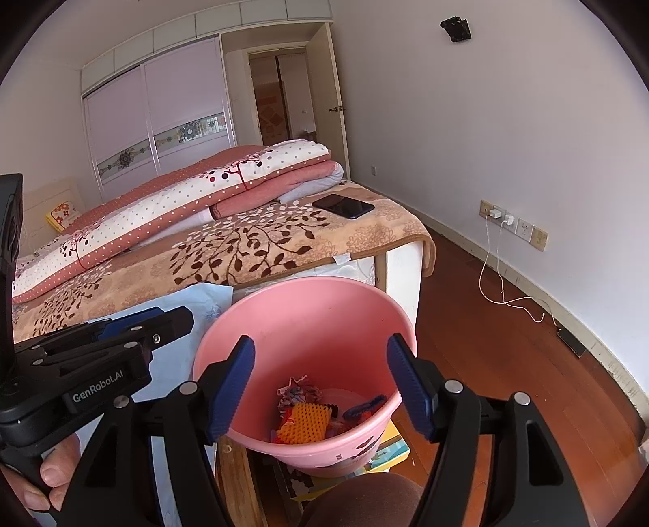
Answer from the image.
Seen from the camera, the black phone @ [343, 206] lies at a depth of 22.0 inches.
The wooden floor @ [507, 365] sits 25.0 inches from the camera.
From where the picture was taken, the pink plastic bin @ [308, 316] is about 13.6 inches away.
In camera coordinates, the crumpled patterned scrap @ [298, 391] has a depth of 14.6 inches.
